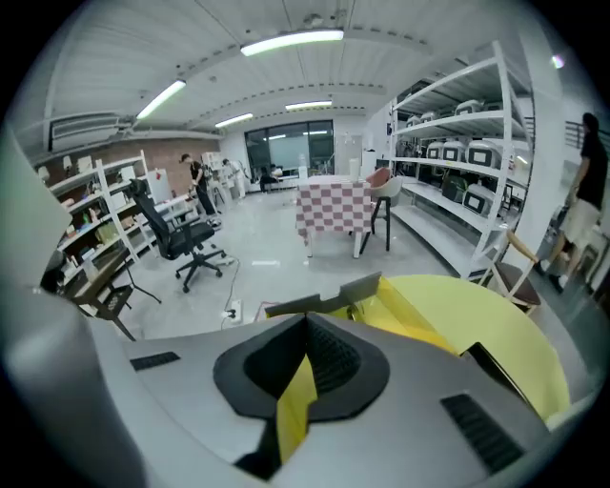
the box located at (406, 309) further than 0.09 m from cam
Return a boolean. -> True
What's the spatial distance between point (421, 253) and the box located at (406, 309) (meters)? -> 1.83
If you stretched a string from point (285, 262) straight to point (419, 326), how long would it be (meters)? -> 1.50
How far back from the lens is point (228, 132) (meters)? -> 4.55
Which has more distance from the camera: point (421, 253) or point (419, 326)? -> point (421, 253)
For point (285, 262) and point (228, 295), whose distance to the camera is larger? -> point (285, 262)
